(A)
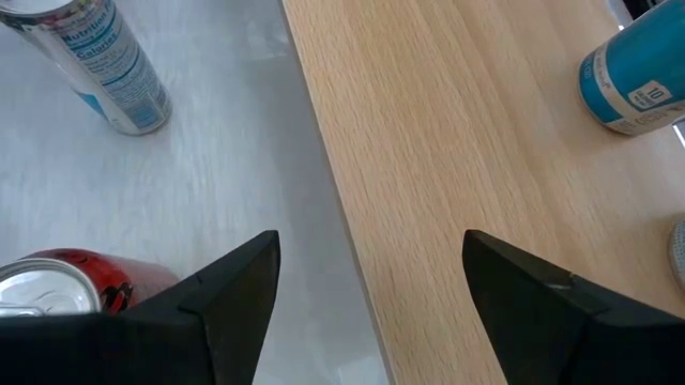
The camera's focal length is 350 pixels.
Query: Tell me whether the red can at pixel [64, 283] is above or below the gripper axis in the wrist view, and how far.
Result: down: 0.032 m
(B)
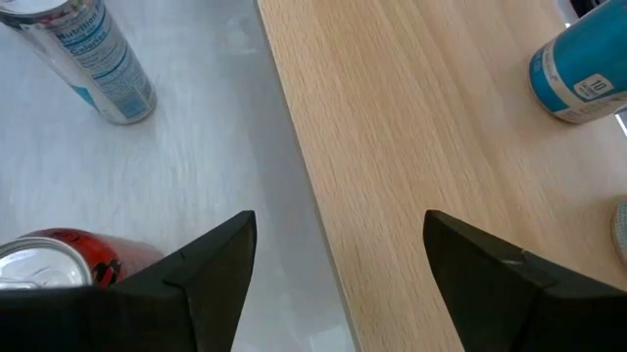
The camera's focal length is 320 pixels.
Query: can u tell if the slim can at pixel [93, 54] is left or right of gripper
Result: left
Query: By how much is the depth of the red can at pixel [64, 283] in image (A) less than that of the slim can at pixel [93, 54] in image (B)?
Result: 0.053 m
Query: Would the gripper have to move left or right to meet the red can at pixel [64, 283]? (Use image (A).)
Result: left
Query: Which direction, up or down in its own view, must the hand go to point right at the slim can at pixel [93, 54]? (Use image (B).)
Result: up
